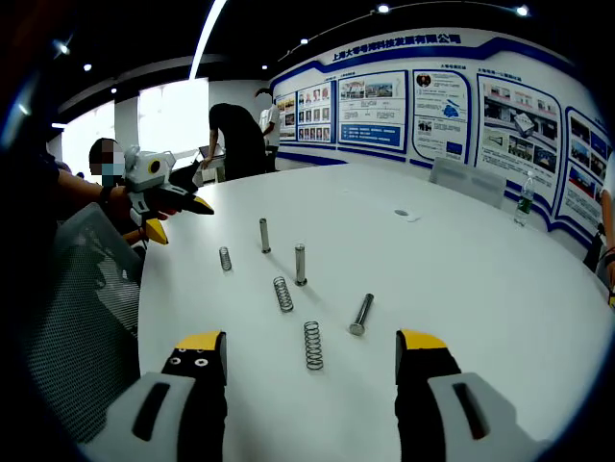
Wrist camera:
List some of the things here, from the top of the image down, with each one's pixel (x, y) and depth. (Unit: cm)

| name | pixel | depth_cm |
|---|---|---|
| gray mesh chair | [434, 173] | 88.8 |
| metal pin | [265, 246] | 33.3 |
| metal spring | [225, 260] | 30.9 |
| metal pin | [301, 280] | 26.6 |
| metal spring | [285, 302] | 23.6 |
| metal pin | [356, 328] | 19.3 |
| metal spring | [312, 338] | 19.5 |

